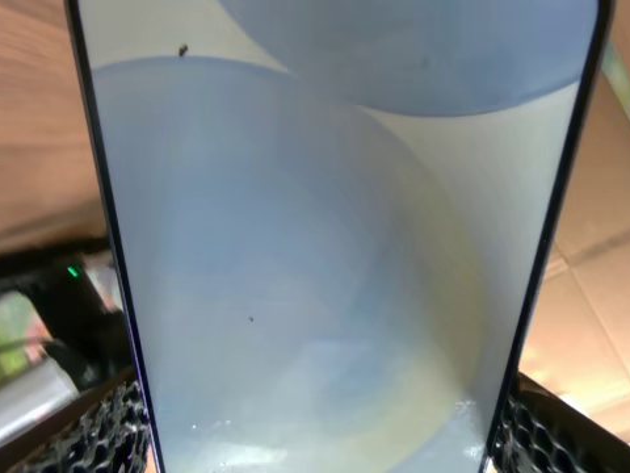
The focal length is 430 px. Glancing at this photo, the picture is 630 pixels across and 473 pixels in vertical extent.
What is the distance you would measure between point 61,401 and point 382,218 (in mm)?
531

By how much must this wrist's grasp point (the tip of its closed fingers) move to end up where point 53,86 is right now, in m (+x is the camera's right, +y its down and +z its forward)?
(-0.142, -0.114, 0.135)

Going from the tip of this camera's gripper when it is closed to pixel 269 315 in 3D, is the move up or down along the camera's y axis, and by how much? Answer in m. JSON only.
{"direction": "up", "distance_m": 0.019}

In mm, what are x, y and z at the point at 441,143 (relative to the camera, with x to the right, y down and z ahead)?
(20, -14, 66)

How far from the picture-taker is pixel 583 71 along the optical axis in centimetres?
6.0

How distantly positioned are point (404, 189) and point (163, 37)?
43mm

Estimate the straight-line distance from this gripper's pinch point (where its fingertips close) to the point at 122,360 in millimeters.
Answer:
423

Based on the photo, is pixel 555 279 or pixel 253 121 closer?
pixel 253 121

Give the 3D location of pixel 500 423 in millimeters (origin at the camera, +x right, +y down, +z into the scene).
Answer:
(39, 39, 87)

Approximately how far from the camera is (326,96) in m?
0.065

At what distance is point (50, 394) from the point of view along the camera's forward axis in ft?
1.562

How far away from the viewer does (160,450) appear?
93mm

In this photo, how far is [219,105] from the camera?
2.59 inches

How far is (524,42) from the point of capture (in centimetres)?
6.0

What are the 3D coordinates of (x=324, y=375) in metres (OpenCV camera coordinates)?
(0.002, 0.027, 0.083)

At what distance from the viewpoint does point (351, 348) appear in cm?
8.0

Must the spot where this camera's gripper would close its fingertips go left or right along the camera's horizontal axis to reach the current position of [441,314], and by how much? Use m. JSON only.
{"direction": "right", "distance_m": 0.020}

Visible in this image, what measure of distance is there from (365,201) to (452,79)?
0.023 metres

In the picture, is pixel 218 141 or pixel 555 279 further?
pixel 555 279

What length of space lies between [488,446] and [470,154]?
6.3cm

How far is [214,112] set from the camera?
0.066 m

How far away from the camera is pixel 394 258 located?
0.241 ft

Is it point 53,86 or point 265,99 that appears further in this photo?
point 53,86

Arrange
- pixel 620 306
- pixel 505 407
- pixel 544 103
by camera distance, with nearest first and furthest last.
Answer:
pixel 544 103, pixel 505 407, pixel 620 306

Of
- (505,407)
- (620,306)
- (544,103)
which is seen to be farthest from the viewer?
(620,306)

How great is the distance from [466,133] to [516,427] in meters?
0.059
